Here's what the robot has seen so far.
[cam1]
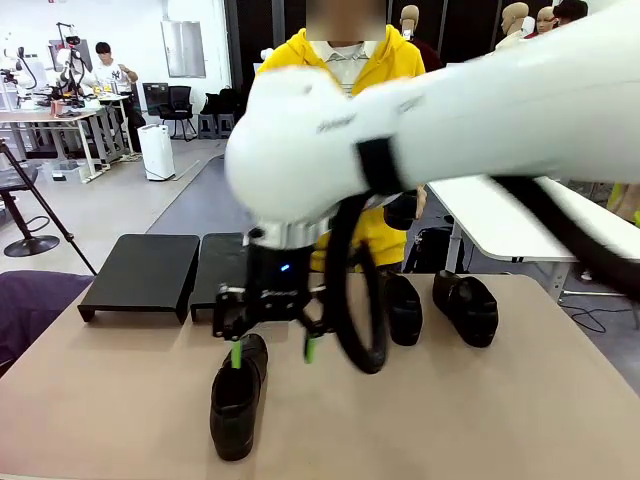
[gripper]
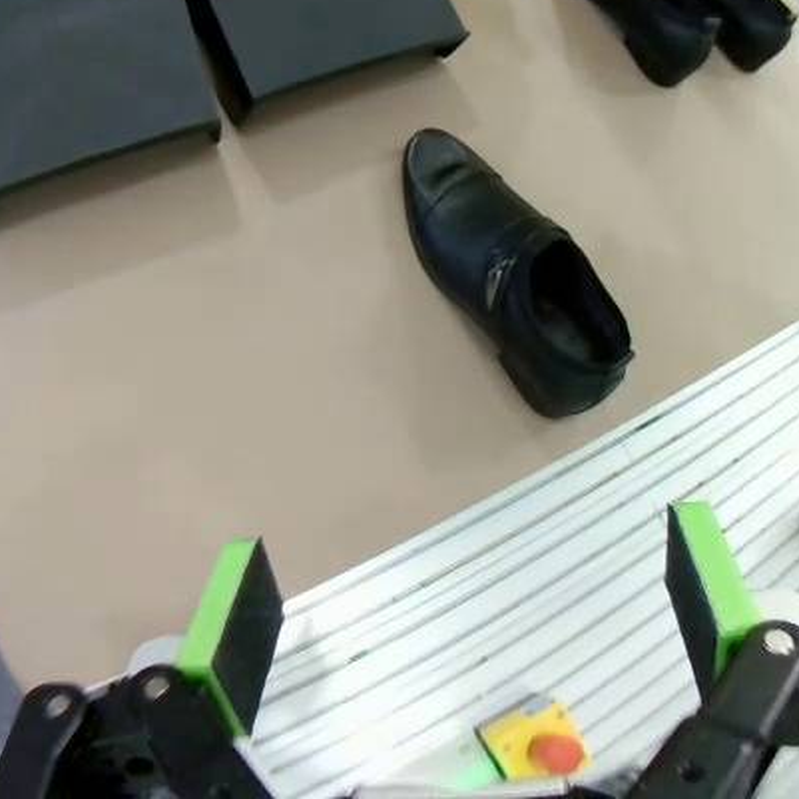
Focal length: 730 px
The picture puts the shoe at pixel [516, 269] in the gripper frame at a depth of 52.4 cm.
